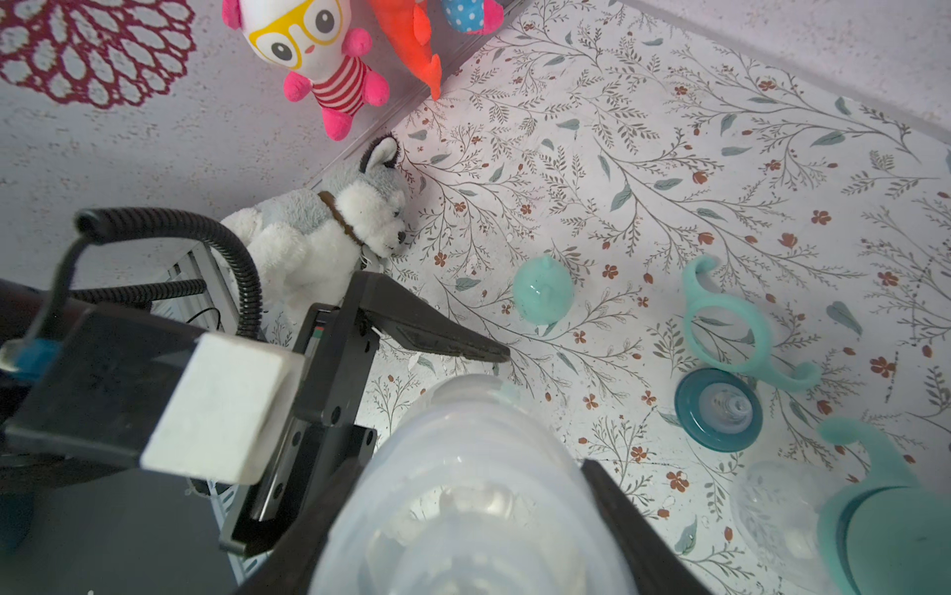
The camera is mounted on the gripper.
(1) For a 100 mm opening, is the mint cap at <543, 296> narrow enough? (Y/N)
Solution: Y
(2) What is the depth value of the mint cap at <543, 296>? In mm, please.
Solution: 338
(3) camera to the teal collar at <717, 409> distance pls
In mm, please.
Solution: 284
